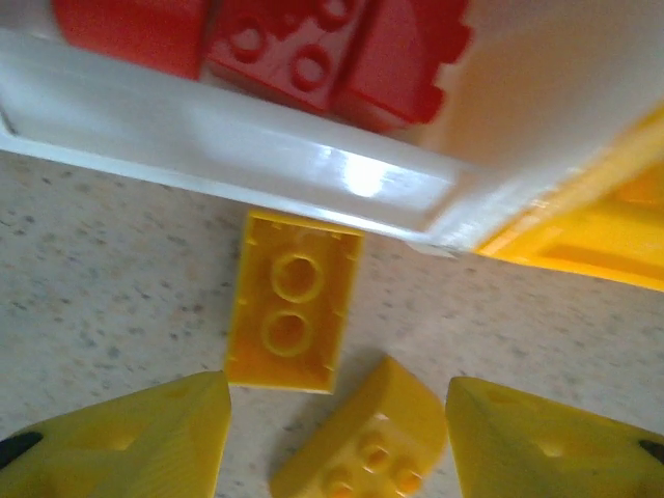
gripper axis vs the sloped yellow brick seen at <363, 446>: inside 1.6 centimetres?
No
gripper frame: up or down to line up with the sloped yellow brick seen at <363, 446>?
Down
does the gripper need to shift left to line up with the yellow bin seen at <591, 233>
No
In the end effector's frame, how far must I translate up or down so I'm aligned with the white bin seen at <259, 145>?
Up by 5.4 centimetres
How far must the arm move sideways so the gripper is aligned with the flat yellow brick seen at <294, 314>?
Left by 1.2 centimetres
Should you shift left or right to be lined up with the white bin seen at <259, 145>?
Left
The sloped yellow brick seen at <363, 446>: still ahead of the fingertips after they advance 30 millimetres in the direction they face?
No
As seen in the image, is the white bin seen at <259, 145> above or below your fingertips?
Above
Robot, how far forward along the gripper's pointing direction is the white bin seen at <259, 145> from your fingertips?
1.4 centimetres
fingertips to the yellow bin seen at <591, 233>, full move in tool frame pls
Right by 6.5 centimetres / up by 2.9 centimetres / forward by 2.7 centimetres
